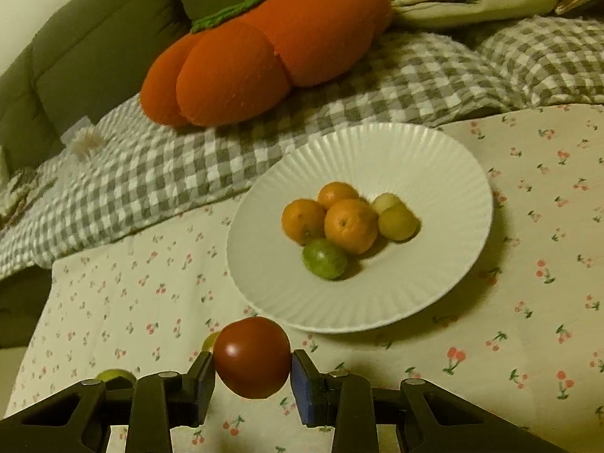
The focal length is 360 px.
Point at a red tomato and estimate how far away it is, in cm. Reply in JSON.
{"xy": [251, 349], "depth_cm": 13.3}
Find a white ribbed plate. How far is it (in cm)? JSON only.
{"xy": [419, 164], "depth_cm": 26.3}
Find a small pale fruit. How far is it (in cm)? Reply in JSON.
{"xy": [398, 223], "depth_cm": 24.0}
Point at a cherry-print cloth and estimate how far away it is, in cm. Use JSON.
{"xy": [529, 339], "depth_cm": 16.7}
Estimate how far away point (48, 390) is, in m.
0.369
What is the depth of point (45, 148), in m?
0.989
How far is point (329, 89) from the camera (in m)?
0.353
